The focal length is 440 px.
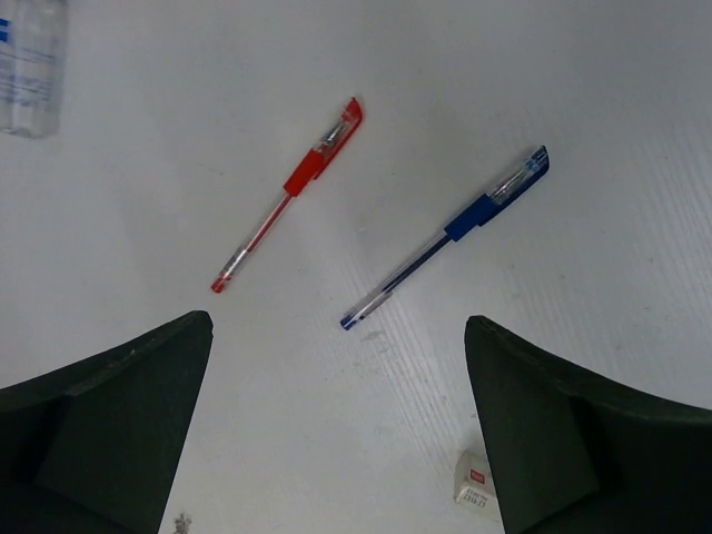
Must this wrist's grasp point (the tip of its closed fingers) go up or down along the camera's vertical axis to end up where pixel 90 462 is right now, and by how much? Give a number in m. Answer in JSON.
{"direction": "down", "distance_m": 0.019}

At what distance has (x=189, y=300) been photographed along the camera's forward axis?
0.295 m

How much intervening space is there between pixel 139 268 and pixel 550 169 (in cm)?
26.7

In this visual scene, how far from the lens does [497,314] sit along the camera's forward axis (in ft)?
0.800

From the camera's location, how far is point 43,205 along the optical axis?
1.030 feet

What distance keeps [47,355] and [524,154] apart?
14.63 inches

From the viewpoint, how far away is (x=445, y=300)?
250 mm

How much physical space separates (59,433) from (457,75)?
22.9 centimetres

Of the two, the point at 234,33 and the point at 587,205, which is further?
the point at 234,33

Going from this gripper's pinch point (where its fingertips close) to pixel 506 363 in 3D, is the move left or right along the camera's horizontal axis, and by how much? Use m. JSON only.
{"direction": "right", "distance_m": 0.045}

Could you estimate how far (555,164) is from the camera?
223mm

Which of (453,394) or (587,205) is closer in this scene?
(587,205)

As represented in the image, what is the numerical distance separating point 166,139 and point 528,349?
0.850 ft

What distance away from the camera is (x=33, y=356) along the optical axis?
0.343 metres

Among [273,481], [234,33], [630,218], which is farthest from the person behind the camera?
[273,481]

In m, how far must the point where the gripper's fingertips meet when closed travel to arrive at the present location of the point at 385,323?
0.116

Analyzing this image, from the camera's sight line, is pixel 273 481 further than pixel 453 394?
Yes

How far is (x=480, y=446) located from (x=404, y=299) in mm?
100

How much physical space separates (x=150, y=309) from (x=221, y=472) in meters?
0.128

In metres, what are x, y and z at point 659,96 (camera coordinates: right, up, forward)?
(0.148, 0.085, 0.207)

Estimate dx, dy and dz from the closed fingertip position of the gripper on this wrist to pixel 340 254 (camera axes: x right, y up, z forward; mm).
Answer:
(-1, 29, 112)

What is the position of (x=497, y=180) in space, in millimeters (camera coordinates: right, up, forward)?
(78, 50, 232)

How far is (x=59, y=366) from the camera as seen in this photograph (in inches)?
13.29

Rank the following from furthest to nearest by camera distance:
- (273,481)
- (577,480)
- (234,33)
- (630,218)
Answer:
(273,481) → (234,33) → (630,218) → (577,480)

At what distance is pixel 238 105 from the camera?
0.262 m

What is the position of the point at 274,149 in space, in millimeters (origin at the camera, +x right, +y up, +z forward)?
(-47, 75, 261)

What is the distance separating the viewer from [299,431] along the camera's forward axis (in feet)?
0.953
